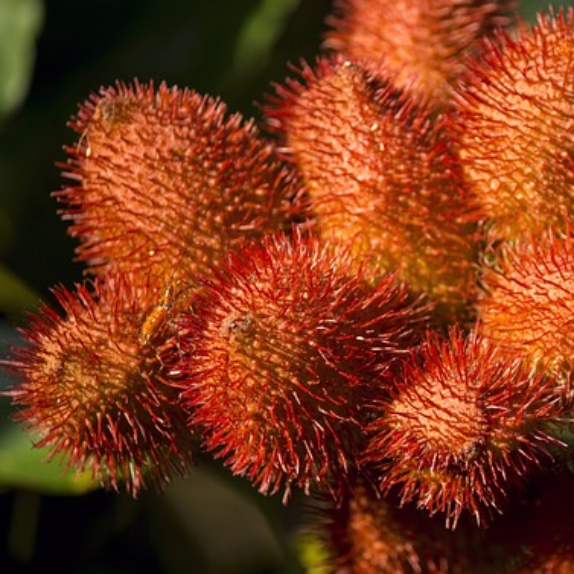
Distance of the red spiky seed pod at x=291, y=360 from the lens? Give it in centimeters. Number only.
27.3
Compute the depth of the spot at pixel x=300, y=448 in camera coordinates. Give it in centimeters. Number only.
27.9
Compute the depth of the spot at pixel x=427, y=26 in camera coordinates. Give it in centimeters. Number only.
32.2
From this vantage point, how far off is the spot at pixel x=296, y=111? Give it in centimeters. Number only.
30.5
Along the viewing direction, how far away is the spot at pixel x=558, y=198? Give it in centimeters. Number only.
29.4
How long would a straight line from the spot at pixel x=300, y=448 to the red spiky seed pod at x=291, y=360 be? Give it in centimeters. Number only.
1.5
